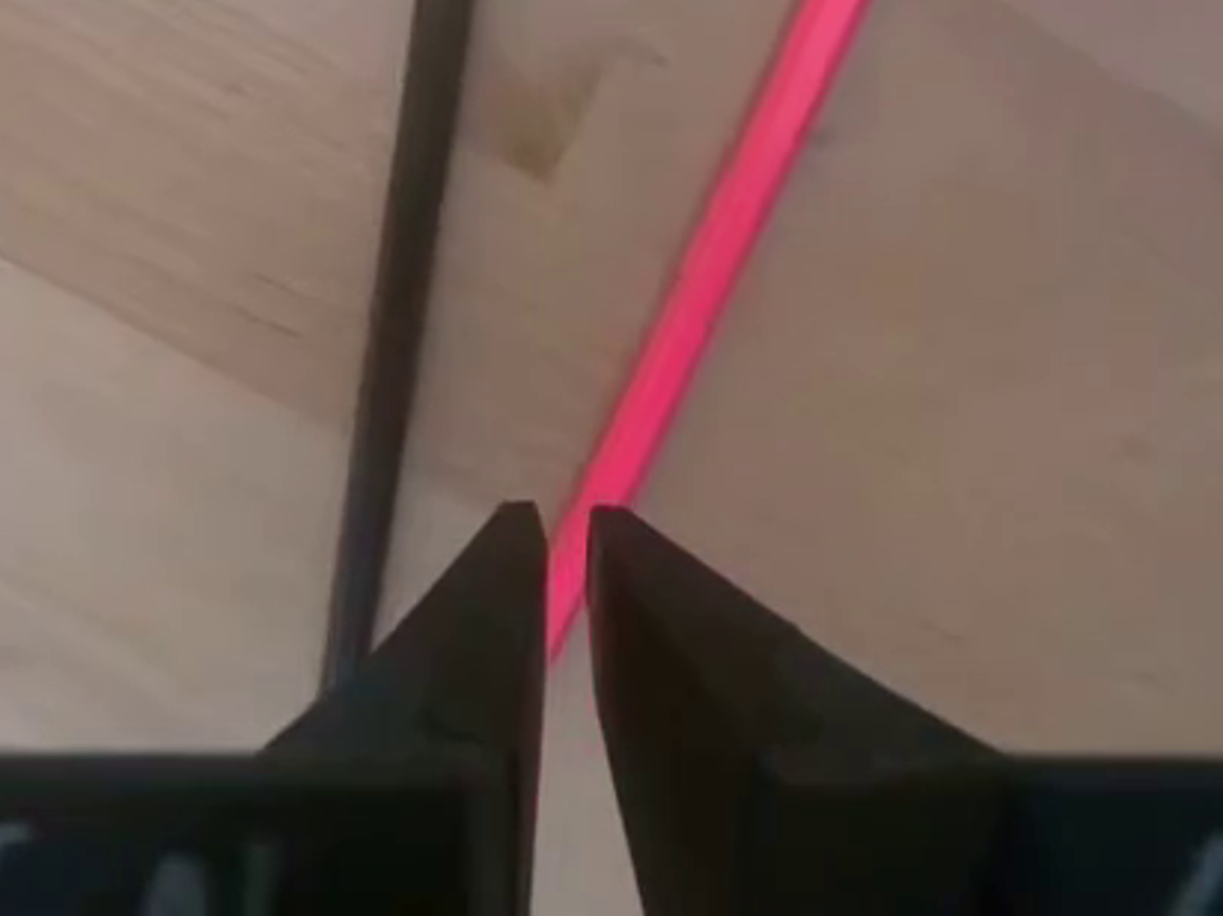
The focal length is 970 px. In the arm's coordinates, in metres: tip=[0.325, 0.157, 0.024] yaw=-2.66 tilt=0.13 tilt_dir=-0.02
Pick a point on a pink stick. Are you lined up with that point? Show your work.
Pink stick: pixel (748, 221)
Where the gripper would land: (591, 448)
Error right in the image ≈ 0.021 m
Error up in the image ≈ 0.033 m
Image right, in the arm's axes = (cos(yaw), sin(yaw)) = (cos(-2.66), sin(-2.66)) = (-0.886, -0.463)
Image up, in the arm's axes = (-sin(yaw), cos(yaw)) = (0.463, -0.886)
Move = error right × image right + error up × image up = 0.021 × (-0.886, -0.463) + 0.033 × (0.463, -0.886) = (-0.003, -0.039) m
Goal = tip + move = (0.325, 0.157) + (-0.003, -0.039) = (0.322, 0.118) m
Distance to move = √((-0.003)² + (-0.039)²) = 0.039 m
Lined up (within 0.02 m)? 0.039 ≥ 0.02, so no
